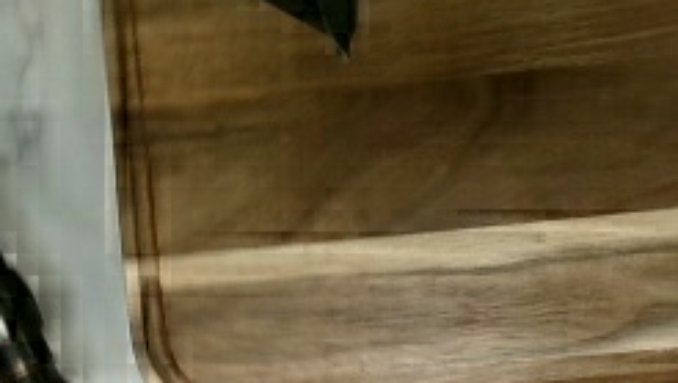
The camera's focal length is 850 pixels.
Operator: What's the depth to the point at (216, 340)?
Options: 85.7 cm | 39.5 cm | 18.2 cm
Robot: 39.5 cm
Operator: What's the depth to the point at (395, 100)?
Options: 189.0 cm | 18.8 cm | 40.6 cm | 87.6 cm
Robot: 40.6 cm
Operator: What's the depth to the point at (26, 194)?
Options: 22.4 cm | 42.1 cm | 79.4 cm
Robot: 42.1 cm
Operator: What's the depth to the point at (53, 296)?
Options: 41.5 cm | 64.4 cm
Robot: 41.5 cm
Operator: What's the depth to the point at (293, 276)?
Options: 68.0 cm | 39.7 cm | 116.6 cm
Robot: 39.7 cm
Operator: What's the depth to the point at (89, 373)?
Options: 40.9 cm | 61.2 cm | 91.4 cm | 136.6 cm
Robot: 40.9 cm
